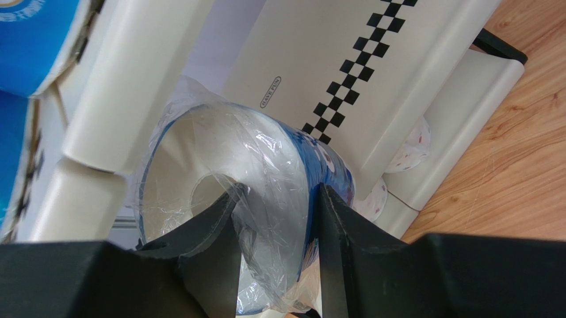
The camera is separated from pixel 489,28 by 403mm.
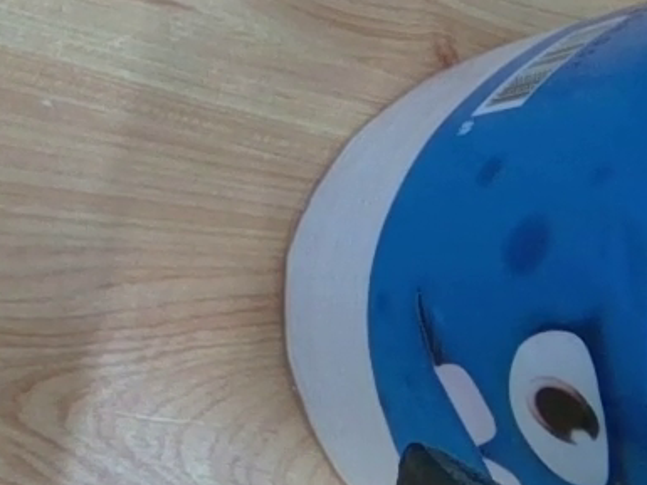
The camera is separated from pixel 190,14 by 217mm.
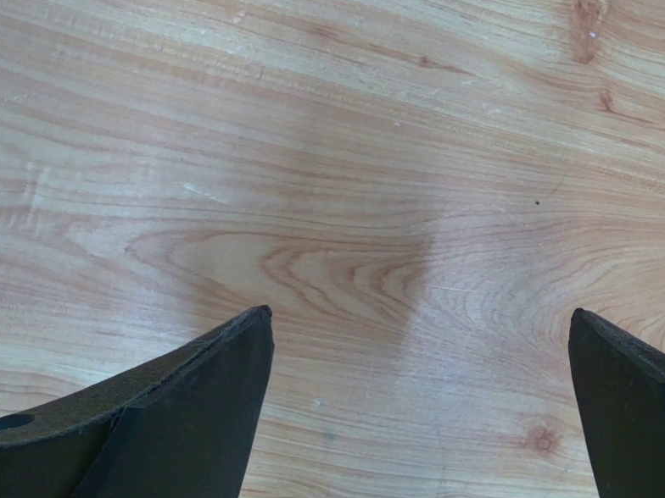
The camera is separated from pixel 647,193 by 211mm.
